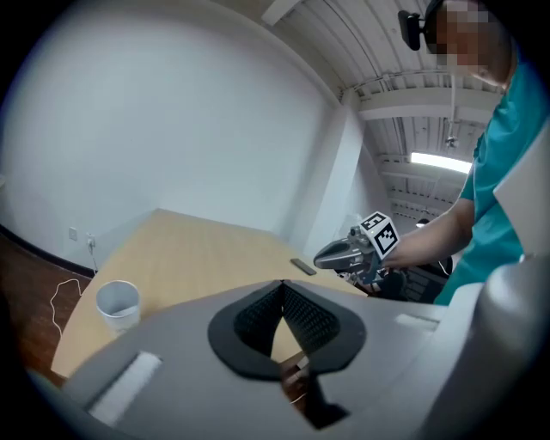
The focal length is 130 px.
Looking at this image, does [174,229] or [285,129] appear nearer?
[174,229]

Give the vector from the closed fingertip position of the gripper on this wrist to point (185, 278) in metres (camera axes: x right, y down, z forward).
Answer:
(-0.270, 0.117, 0.195)

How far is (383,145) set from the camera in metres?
1.955

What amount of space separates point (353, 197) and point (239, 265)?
233.3 centimetres

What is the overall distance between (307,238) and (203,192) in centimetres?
106.3

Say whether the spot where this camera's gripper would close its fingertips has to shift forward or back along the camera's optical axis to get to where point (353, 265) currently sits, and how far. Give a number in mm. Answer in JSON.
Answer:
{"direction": "forward", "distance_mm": 150}

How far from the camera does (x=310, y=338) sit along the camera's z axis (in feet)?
0.212

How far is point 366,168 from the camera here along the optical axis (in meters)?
2.192

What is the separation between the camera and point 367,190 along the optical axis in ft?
7.953

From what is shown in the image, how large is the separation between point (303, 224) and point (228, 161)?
0.978 meters

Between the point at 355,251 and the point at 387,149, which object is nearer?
the point at 355,251

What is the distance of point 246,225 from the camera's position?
1.182 metres

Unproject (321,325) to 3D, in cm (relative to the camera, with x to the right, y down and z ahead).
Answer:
(2.6, 6.1, 6.0)

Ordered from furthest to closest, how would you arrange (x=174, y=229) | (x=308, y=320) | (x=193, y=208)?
1. (x=193, y=208)
2. (x=174, y=229)
3. (x=308, y=320)

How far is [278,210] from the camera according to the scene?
133.5 centimetres

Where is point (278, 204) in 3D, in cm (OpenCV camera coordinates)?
(1.5, -15.1, 131.4)

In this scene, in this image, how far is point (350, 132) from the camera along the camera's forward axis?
129.0 cm

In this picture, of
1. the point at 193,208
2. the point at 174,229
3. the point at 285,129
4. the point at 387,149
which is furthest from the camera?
the point at 387,149

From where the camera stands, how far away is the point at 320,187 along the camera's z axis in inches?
52.45

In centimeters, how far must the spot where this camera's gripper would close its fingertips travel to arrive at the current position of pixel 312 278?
57.1

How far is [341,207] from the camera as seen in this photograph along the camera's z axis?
1.519 m

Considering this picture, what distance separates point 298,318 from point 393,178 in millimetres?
4435

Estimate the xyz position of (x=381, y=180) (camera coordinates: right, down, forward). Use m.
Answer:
(2.757, -1.003, 2.817)

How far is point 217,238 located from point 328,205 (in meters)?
1.156

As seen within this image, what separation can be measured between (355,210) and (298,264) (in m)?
2.199

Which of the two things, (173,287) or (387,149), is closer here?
(173,287)

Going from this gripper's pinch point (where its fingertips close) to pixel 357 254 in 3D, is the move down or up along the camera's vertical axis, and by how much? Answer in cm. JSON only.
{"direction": "down", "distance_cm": 2.5}
